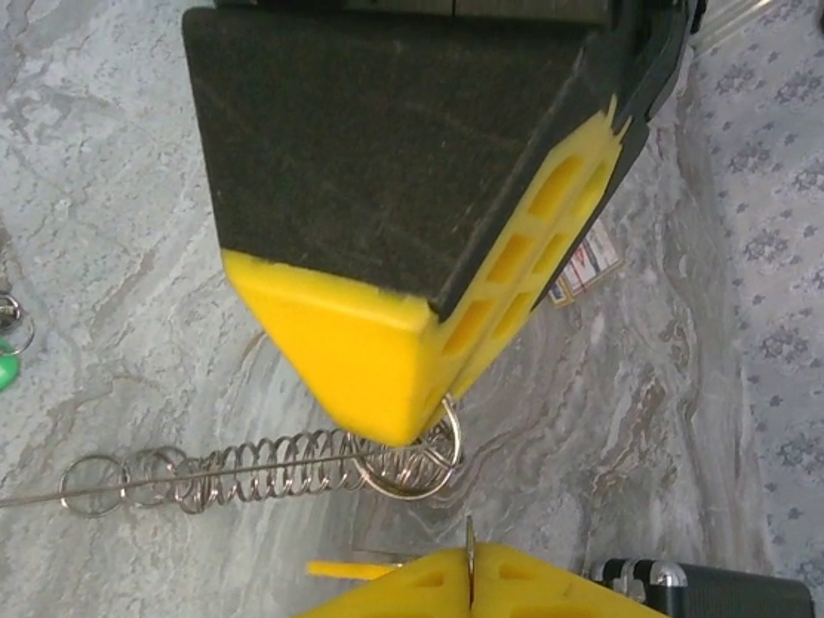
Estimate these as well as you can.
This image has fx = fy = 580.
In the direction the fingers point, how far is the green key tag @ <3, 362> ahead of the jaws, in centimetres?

12 centimetres more.

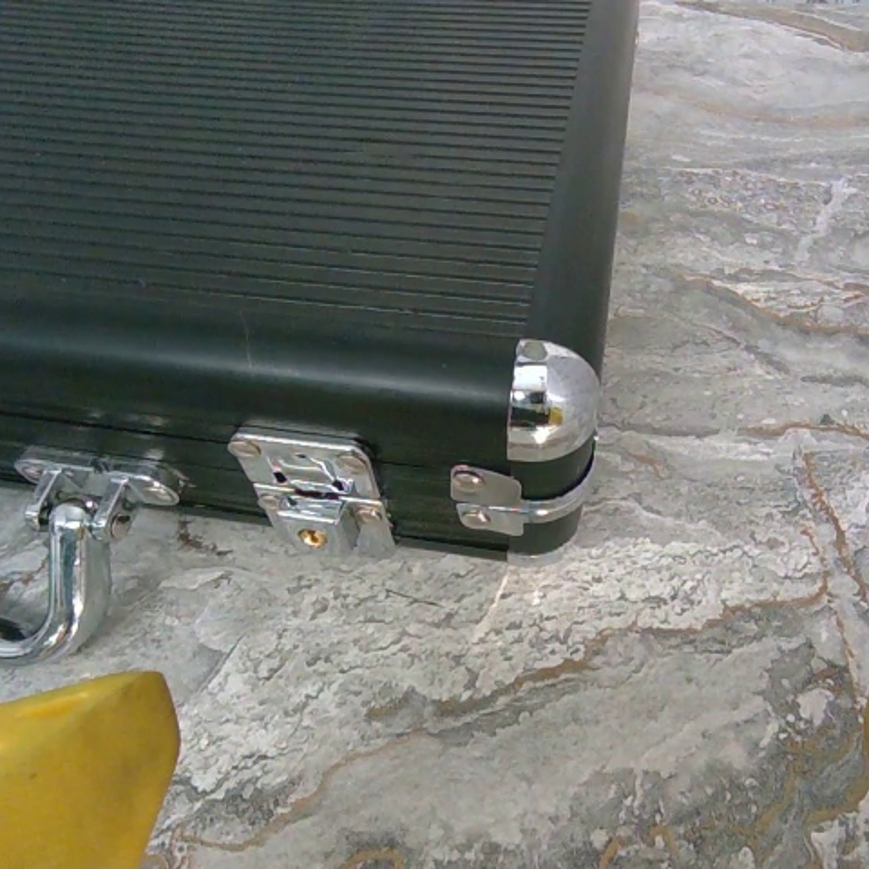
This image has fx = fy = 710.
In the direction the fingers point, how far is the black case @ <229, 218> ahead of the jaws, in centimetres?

8 centimetres more.

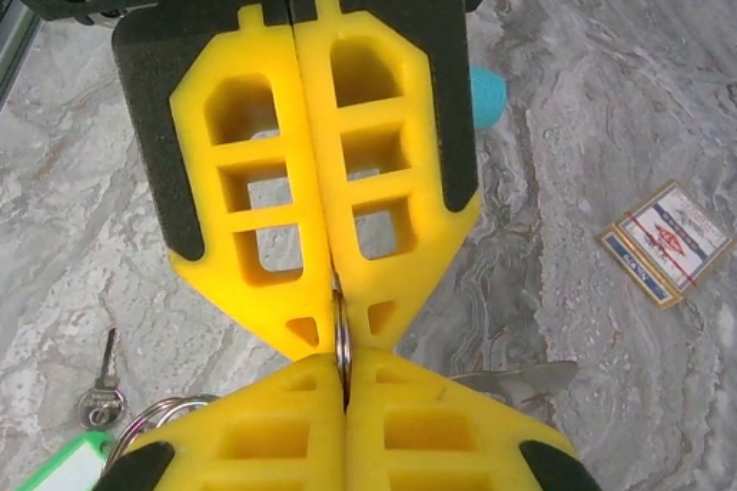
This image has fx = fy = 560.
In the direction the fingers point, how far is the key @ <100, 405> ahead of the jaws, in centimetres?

10 centimetres more.

